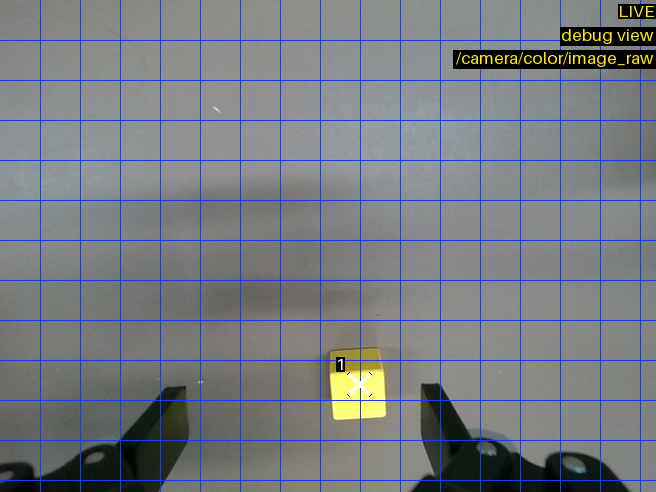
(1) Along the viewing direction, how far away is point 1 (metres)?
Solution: 0.366 m, roughly.
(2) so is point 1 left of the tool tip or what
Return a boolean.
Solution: false
